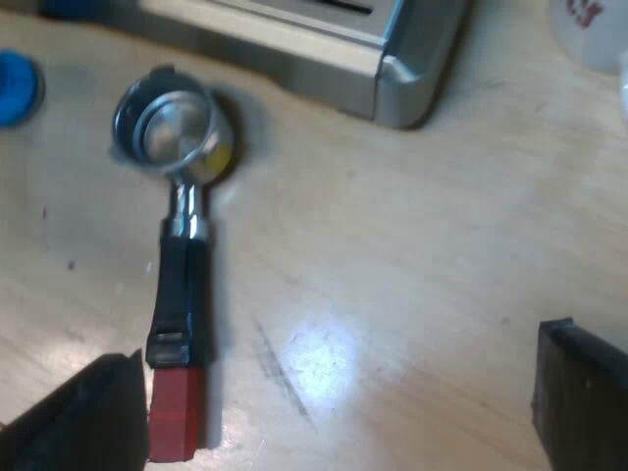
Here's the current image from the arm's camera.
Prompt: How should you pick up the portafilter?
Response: Grip it firmly around the handle and keep the metal cup level as you lift.

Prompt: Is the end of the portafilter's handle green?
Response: No, it's red.

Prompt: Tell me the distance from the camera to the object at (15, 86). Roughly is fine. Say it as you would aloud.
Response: thirty-seven centimetres

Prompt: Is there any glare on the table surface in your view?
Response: Yes, a bright bluish-white reflection shows on the tabletop.

